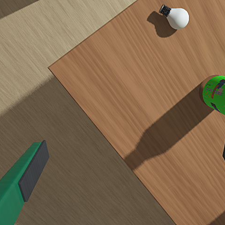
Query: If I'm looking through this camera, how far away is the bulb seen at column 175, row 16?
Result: 33 centimetres
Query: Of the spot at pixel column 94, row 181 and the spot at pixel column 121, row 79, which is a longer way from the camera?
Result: the spot at pixel column 94, row 181
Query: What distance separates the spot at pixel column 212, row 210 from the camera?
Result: 46 centimetres
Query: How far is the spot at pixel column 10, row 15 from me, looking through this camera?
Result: 115 centimetres
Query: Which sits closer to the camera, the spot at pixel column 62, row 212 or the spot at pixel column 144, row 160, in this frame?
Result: the spot at pixel column 144, row 160
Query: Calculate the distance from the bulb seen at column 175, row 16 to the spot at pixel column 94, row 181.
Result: 124 centimetres
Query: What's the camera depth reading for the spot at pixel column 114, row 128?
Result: 40 centimetres
